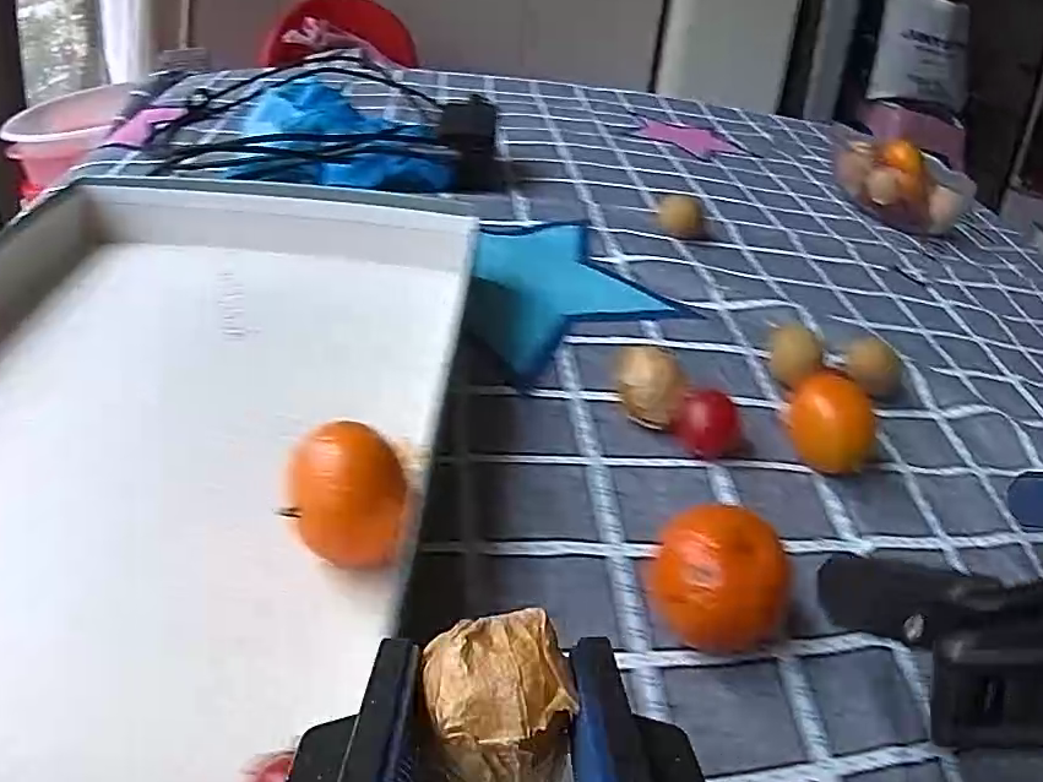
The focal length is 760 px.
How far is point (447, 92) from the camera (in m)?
0.600
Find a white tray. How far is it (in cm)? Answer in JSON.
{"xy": [21, 569], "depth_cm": 18.5}
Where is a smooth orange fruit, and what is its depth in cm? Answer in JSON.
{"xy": [716, 580], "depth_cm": 17.9}
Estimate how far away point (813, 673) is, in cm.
19.1
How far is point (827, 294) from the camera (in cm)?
37.4
